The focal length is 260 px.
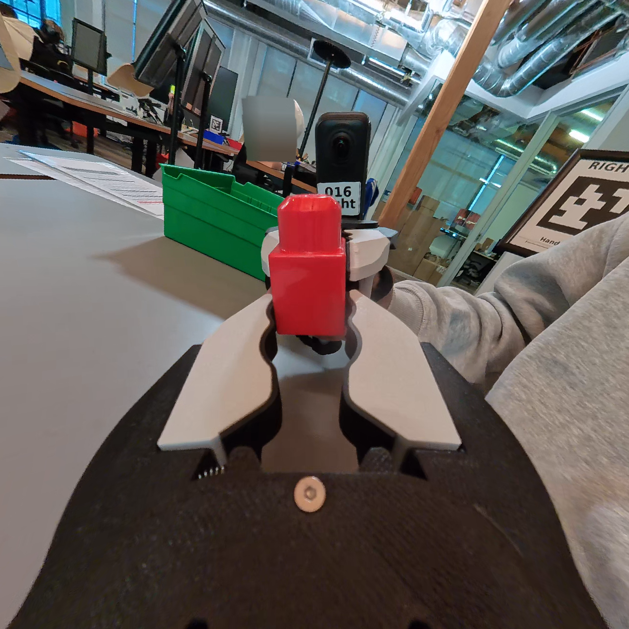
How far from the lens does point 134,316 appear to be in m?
0.245

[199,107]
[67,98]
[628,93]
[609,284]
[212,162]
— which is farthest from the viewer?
[212,162]

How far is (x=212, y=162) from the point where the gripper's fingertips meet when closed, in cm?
422.4

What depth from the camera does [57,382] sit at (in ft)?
0.557

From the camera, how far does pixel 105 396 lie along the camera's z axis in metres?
0.173

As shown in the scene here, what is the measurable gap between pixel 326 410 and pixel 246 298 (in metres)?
0.187

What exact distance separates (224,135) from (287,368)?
5.790 m

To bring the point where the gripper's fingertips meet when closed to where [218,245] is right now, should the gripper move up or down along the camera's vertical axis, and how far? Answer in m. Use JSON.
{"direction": "up", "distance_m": 0.096}

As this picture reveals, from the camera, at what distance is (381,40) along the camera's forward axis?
3.952m

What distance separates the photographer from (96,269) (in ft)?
0.935

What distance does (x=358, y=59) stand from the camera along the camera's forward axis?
190.28 inches

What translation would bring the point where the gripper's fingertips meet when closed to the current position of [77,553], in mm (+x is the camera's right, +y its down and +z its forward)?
(-40, 51, -98)

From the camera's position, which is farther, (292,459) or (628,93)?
(628,93)

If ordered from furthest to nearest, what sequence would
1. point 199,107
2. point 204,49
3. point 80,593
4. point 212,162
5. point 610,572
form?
point 212,162 > point 199,107 > point 204,49 > point 610,572 > point 80,593

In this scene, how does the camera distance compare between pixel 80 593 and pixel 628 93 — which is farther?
pixel 628 93

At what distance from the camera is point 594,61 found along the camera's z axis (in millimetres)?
2489

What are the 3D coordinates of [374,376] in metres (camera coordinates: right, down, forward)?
(0.018, 0.019, 0.080)

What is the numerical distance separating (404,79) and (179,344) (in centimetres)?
616.0

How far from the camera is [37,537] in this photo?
0.113m

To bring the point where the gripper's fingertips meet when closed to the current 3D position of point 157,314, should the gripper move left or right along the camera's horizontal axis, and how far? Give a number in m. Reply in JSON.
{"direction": "left", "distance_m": 0.154}

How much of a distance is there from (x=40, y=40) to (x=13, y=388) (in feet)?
15.763

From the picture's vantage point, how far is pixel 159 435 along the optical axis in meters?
0.064

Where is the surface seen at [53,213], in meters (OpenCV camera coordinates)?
(-0.346, -0.133, 0.349)

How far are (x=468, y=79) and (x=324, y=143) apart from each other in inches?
120.11

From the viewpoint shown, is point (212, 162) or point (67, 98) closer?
point (67, 98)

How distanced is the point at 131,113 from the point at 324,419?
3.091 meters

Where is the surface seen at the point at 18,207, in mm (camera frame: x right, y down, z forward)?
(-371, -135, 331)
